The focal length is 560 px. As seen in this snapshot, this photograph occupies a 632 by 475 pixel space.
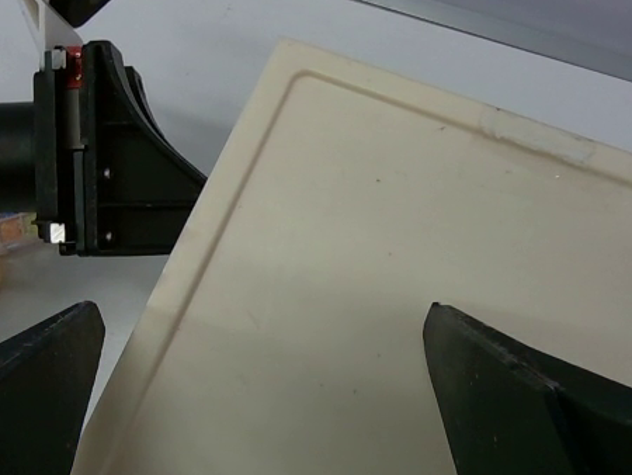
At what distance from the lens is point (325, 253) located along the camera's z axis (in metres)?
0.160

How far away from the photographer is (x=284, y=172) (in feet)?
0.548

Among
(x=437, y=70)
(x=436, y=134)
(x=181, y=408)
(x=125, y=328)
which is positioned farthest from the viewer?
(x=437, y=70)

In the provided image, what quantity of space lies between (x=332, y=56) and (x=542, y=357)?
114 mm

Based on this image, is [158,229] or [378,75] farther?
[158,229]

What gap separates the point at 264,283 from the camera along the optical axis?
15.6cm

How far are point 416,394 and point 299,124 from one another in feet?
0.281

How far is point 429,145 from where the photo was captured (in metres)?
0.171

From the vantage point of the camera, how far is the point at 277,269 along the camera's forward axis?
0.518ft

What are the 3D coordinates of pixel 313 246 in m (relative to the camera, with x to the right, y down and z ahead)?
(-0.001, 0.003, 0.160)

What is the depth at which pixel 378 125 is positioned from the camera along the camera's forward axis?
0.567 feet

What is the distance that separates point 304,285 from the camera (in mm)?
157

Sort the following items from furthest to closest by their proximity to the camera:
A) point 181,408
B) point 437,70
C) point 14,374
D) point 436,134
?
point 437,70 > point 436,134 > point 181,408 > point 14,374

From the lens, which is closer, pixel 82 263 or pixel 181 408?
pixel 181 408

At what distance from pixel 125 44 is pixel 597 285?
1.360 feet

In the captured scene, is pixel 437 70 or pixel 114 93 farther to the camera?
pixel 437 70

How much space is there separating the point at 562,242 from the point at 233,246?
93 millimetres

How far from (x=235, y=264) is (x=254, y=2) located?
0.373 m

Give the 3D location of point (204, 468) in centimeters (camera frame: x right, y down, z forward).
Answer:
(-2.9, 6.0, 14.1)

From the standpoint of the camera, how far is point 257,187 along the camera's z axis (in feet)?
0.542

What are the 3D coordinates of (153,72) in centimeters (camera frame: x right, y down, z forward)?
(-13.3, -13.6, 44.4)

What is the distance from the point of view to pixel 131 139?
243 mm

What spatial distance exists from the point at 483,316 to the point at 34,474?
0.383 feet
